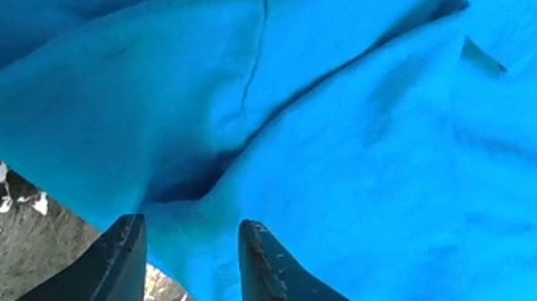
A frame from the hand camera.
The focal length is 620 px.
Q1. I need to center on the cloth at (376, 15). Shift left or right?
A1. right

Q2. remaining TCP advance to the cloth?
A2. 5.0 cm

